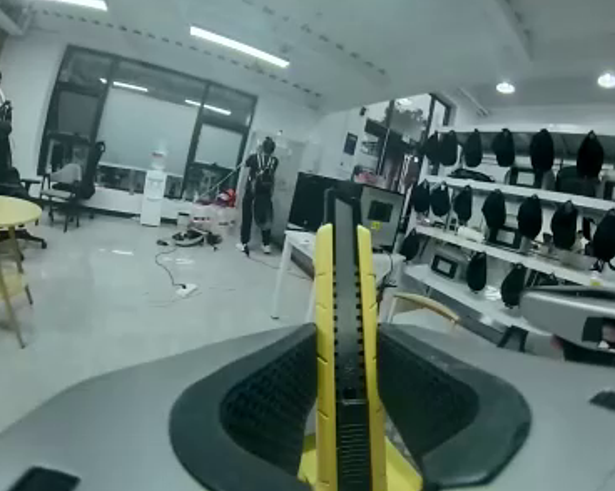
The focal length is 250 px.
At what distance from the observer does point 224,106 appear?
4065 mm

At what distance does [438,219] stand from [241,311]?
5.833 ft

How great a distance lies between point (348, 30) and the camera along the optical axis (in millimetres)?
2097

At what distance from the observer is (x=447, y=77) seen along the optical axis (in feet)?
7.647

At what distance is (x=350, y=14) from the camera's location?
5.936ft

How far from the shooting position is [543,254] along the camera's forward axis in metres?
1.270

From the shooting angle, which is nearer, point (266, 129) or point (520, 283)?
point (520, 283)

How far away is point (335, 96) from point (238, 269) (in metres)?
3.518

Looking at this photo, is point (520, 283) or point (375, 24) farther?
point (375, 24)

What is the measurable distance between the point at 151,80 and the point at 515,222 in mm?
5231

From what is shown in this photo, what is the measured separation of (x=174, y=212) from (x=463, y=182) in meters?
4.227

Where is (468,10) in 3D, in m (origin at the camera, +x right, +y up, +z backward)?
(1.268, 1.874, -1.241)

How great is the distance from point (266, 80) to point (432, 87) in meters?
2.949

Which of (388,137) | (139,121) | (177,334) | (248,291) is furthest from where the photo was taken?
(388,137)

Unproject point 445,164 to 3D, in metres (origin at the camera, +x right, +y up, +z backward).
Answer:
(1.054, 0.605, -1.685)

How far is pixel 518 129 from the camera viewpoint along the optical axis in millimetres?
1173

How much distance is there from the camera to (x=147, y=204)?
11.927ft

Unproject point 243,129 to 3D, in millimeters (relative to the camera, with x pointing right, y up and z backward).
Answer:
(-1238, 2113, -4336)

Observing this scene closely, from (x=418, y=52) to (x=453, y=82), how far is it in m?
0.646

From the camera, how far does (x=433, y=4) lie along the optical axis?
133.0 centimetres

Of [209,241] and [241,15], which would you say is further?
[209,241]

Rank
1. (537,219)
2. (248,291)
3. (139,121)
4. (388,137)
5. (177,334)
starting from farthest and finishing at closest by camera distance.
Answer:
1. (388,137)
2. (139,121)
3. (248,291)
4. (177,334)
5. (537,219)

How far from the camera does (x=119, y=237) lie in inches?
115.81
